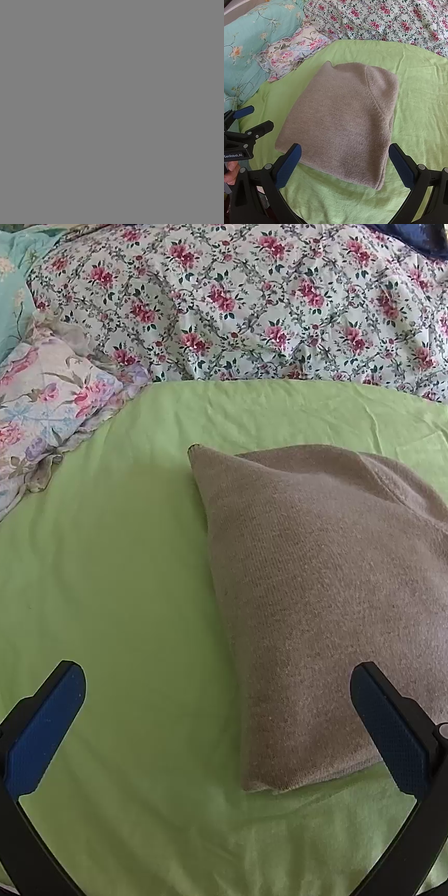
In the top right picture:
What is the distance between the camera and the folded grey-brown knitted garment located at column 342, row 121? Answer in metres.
I'd say 0.180m.
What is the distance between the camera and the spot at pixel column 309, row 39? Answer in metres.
I'd say 0.477m.
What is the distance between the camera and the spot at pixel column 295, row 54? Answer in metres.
I'd say 0.477m.
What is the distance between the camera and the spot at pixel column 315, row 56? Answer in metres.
I'd say 0.487m.
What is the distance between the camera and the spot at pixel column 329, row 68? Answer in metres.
I'd say 0.289m.
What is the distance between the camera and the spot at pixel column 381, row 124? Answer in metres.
I'd say 0.151m.
